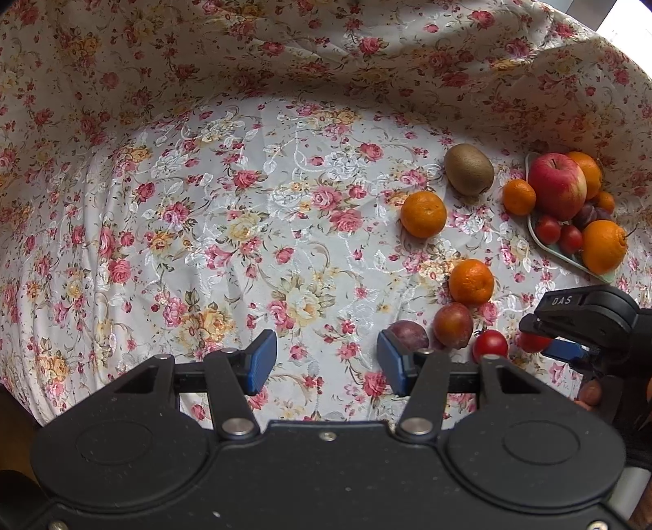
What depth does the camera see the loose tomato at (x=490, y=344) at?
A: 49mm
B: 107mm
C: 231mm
C

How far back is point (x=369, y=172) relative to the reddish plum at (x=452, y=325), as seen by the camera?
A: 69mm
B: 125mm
A

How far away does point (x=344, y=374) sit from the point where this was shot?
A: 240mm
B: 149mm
A

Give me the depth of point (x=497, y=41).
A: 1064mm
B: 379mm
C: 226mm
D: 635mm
C

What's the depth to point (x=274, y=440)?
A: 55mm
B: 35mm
A

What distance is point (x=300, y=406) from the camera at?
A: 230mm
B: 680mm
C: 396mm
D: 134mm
A

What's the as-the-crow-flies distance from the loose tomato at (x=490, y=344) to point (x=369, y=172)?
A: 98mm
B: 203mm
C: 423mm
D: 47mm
B

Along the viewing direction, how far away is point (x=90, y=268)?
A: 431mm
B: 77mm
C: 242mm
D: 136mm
C

